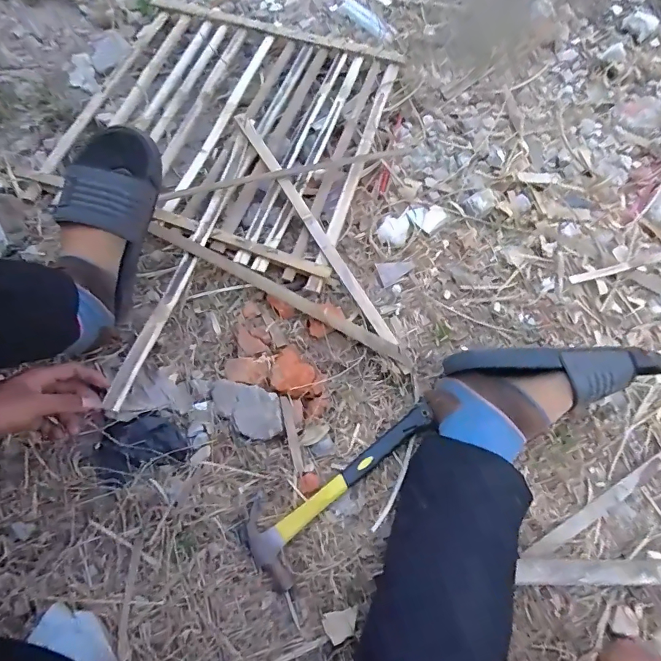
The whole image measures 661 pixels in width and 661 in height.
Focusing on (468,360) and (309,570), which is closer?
(309,570)

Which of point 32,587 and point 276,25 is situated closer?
point 32,587

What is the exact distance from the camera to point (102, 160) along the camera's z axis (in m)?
0.52

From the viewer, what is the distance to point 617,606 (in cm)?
48.6

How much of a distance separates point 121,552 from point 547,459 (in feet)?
1.70

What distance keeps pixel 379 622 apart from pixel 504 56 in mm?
959

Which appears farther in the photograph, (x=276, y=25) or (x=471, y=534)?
(x=276, y=25)

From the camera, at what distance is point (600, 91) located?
85.6 centimetres

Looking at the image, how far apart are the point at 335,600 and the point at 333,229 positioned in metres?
0.48

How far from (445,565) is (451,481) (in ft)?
0.29

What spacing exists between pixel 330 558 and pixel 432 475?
0.15m

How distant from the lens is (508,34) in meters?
0.86

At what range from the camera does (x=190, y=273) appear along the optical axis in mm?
609

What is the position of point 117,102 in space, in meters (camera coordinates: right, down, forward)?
(-0.363, -0.387, 0.749)

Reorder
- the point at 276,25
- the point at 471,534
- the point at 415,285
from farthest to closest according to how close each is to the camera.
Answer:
the point at 276,25, the point at 415,285, the point at 471,534

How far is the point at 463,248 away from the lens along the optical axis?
2.323 feet

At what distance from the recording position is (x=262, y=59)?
2.628 ft

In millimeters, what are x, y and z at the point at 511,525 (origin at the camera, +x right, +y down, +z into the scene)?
(186, 201, 454)

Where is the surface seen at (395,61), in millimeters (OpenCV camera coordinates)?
(120, -496, 814)

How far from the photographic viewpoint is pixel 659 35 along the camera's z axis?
900 millimetres

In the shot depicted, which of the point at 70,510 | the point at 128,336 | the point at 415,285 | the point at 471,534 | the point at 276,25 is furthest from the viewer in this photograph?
the point at 276,25

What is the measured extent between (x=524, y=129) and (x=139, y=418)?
79.7 cm

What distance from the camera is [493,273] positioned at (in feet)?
2.26
